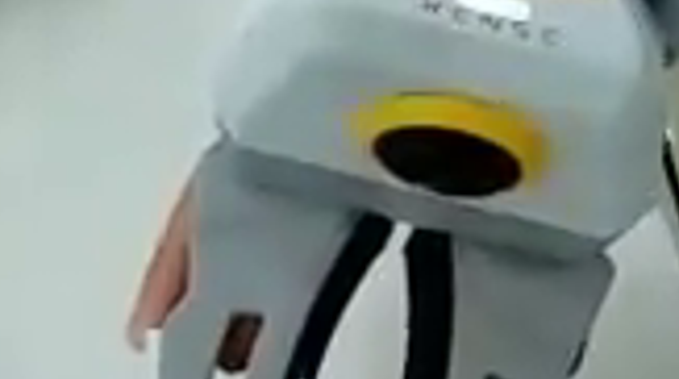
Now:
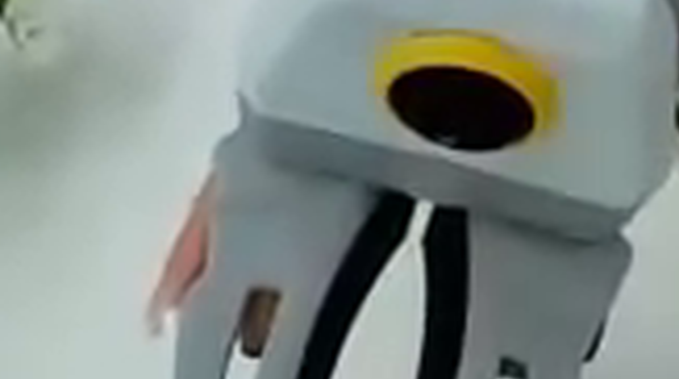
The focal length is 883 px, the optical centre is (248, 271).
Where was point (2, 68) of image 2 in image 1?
out of view
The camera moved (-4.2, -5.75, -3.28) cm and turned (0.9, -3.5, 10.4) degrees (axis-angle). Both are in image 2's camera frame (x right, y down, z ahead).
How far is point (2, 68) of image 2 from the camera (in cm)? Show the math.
Match in image 1: out of view, so can't triangulate
Estimated depth ≈ 84.7 cm
